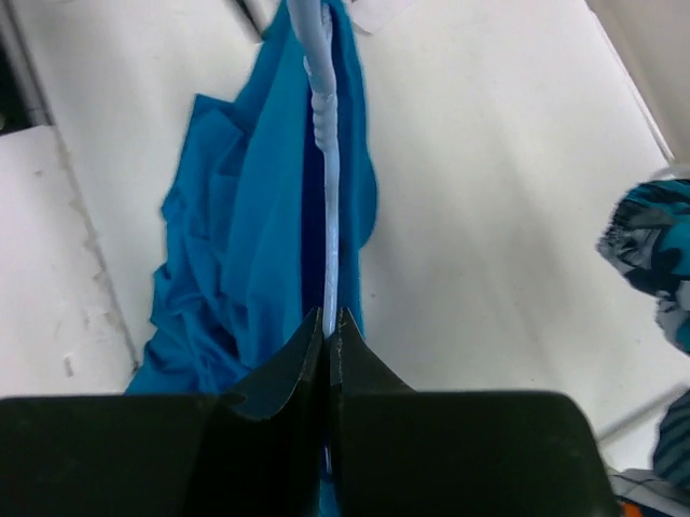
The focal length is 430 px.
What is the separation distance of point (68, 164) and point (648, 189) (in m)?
0.493

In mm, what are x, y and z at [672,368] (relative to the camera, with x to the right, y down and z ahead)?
(396, 131, 514)

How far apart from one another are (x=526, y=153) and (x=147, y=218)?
448 millimetres

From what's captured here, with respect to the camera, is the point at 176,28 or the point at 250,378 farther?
the point at 176,28

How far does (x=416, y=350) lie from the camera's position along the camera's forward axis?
0.456 meters

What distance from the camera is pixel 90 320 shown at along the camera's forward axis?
397mm

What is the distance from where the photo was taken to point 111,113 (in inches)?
17.22

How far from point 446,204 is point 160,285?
1.047 ft

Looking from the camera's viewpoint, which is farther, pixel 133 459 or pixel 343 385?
pixel 343 385

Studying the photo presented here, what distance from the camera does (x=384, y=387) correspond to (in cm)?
8.0

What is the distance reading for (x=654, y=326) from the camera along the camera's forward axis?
1.706 feet

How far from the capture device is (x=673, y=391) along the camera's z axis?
1.667ft

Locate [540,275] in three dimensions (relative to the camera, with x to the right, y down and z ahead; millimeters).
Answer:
(229, 16, 503)

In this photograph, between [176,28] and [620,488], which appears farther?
[176,28]

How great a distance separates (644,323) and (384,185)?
14.29 inches

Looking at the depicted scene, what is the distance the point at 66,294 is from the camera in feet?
1.304

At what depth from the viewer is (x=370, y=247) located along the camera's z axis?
468mm

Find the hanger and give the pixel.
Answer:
(327, 162)
